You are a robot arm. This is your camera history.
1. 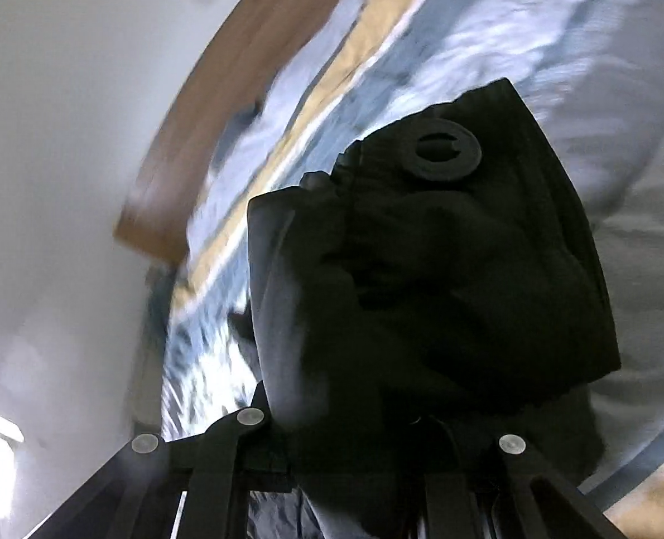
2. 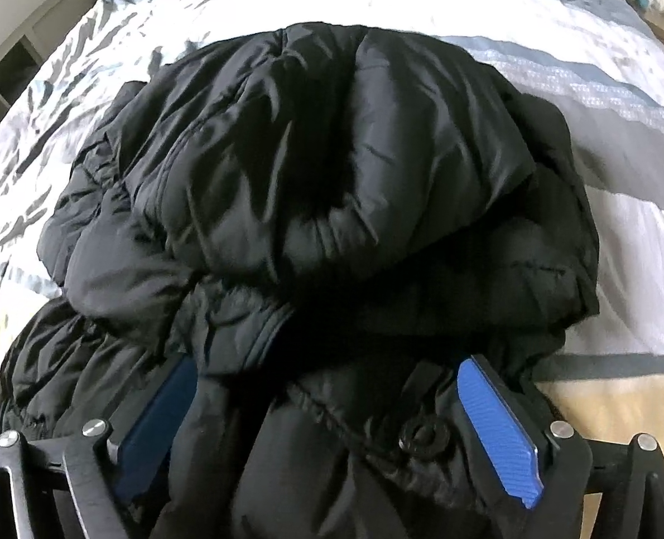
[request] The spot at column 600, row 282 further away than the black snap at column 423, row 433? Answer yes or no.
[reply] Yes
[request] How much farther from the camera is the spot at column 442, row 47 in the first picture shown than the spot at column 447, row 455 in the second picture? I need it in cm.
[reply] 44 centimetres
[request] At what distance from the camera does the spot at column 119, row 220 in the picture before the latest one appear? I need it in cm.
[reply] Approximately 163 centimetres
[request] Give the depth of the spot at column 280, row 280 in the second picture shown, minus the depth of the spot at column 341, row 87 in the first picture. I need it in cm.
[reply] -86 centimetres
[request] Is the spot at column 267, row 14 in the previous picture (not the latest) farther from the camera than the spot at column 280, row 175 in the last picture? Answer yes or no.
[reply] Yes
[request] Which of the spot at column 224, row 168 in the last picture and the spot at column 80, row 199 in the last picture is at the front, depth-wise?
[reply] The spot at column 224, row 168 in the last picture
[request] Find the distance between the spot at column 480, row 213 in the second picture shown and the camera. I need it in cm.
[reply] Approximately 19 centimetres
